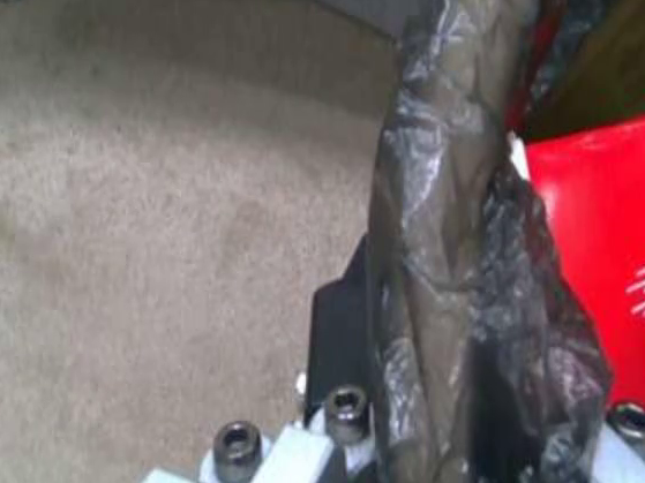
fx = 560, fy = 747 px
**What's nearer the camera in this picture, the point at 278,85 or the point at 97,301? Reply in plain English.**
It's the point at 97,301.

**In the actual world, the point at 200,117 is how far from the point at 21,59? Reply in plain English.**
Estimated: 188 millimeters.

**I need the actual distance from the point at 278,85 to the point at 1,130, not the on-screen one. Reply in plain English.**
Looks like 271 millimeters.

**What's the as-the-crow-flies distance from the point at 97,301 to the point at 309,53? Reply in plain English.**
They're about 305 millimeters apart.

